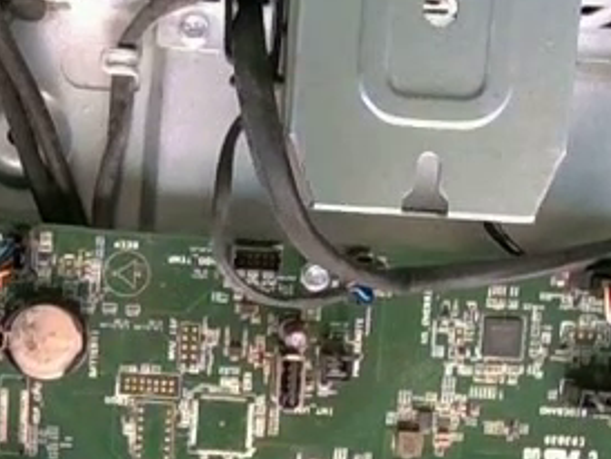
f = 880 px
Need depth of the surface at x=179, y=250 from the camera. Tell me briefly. 23.5 cm, roughly.
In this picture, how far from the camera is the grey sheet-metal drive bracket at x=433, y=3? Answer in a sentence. The camera is 15.7 cm from the grey sheet-metal drive bracket at x=433, y=3.
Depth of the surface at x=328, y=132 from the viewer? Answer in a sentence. I'd estimate 15.6 cm.
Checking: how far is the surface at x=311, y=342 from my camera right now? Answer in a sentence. It's 23.9 cm away.
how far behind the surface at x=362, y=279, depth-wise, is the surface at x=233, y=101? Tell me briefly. By about 4.5 cm.
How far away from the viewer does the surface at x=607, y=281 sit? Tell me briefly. Maybe 23.0 cm.
